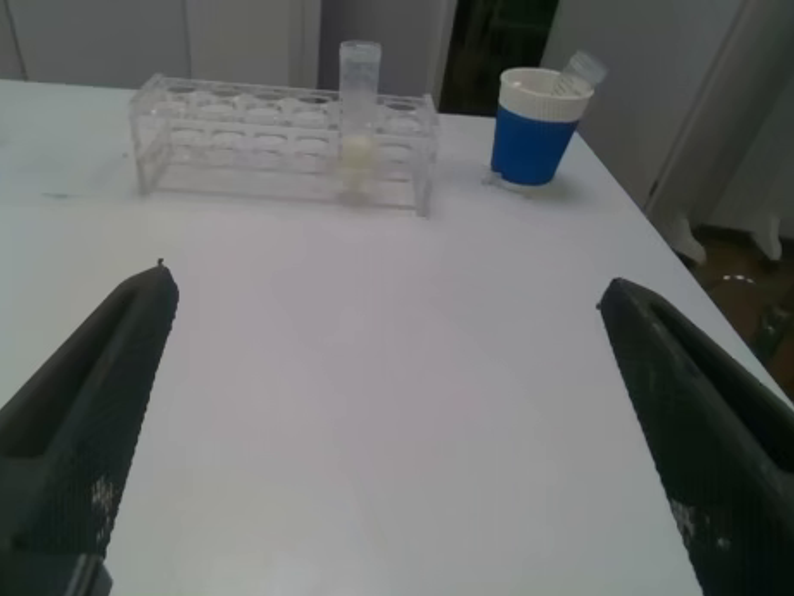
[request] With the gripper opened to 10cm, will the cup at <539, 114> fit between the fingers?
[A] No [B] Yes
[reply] [B]
